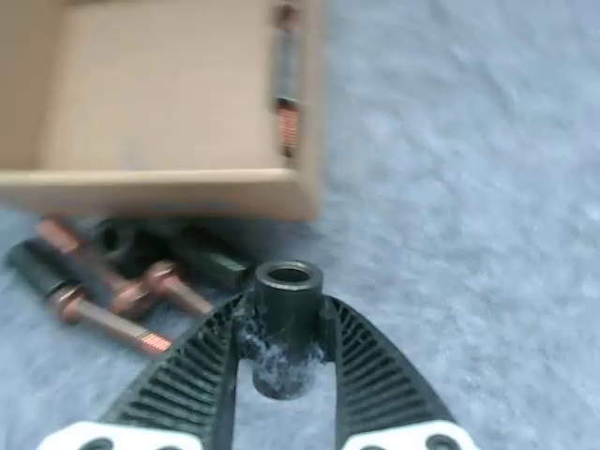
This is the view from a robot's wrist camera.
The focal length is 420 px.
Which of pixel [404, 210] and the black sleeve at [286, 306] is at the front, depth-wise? The black sleeve at [286, 306].
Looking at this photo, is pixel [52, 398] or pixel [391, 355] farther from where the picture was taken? Pixel [52, 398].
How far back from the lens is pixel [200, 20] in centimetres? 22.7 centimeters.
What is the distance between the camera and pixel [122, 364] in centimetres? 19.0 centimeters.
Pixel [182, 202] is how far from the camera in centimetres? 17.0 centimeters.
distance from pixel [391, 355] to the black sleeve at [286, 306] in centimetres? 2.7 centimeters.
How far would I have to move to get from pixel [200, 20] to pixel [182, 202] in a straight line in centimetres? 11.5 centimeters.
